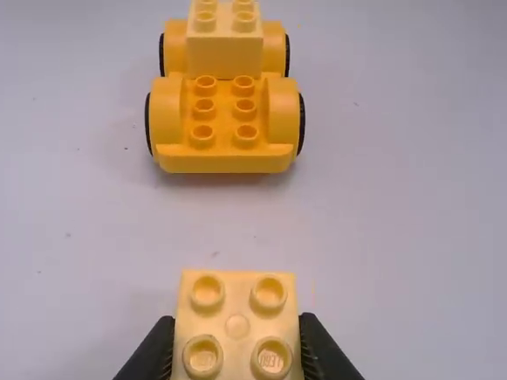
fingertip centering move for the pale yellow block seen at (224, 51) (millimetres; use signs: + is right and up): [-5, 71]
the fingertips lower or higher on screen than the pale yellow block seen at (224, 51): lower
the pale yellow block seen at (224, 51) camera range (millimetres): 142
